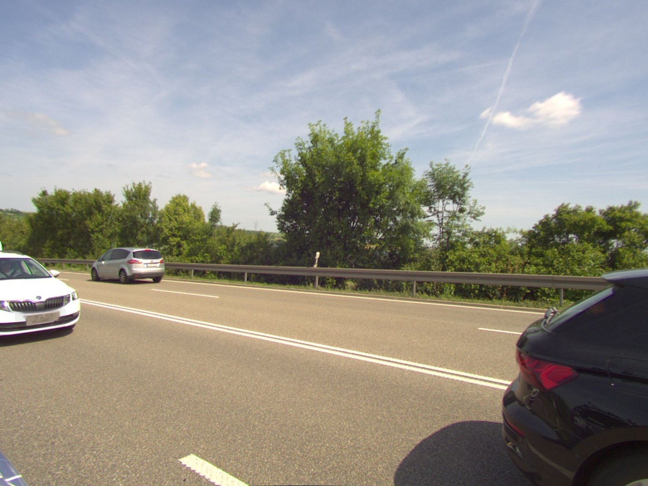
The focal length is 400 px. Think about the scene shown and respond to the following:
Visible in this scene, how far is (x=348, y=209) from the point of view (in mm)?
18072

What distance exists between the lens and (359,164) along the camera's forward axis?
53.1ft

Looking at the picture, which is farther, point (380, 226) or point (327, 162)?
point (380, 226)

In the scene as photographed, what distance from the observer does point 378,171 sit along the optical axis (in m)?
15.9

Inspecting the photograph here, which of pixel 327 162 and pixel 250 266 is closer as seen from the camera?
pixel 327 162

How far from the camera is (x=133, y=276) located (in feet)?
55.5

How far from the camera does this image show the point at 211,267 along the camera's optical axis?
1897cm

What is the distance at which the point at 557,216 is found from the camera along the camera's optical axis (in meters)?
14.0

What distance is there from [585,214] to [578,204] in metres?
0.44

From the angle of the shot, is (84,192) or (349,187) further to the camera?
(84,192)

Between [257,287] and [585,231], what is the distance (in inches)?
457

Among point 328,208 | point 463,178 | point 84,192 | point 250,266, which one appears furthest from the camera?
point 84,192

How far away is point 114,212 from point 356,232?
26.7 m

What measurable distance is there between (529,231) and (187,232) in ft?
75.5

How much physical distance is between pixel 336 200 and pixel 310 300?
6599 mm

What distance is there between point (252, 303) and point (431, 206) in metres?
8.01

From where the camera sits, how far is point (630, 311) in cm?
268

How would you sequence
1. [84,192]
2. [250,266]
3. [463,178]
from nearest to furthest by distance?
[463,178], [250,266], [84,192]

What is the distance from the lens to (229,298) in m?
12.6

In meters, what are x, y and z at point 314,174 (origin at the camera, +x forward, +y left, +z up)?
(19.17, 0.49, 3.15)

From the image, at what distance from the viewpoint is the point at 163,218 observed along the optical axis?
2771cm

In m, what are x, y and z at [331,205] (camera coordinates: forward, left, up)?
(17.53, -0.29, 1.57)

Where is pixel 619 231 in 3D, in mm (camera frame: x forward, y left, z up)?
(13424, -9392, 348)
